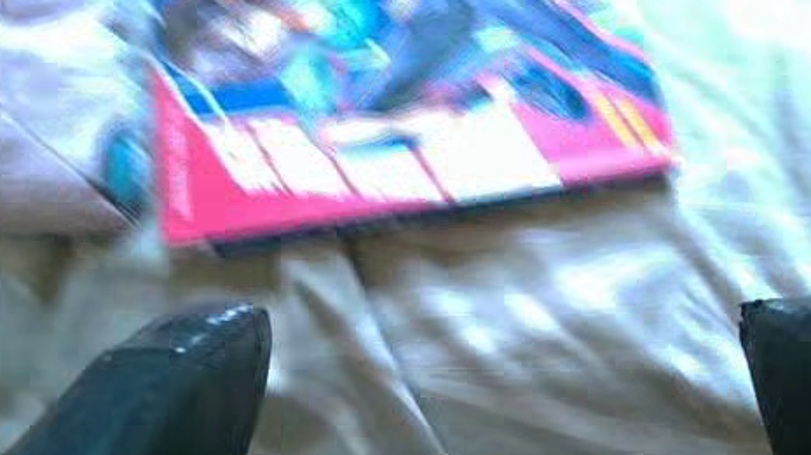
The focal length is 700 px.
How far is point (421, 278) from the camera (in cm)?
28.6
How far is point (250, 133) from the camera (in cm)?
28.8
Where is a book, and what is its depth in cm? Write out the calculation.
Pixel: (386, 54)
Opposite edges: (152, 88), (633, 25)
Apparent size = √((633 − 152)² + (88 − 25)²) = 485 px
Real size ≈ 21.0 cm
Depth = focal length × real size ÷ apparent size = 700 × 21.0 ÷ 485 = 30.3 cm
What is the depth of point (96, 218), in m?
0.291
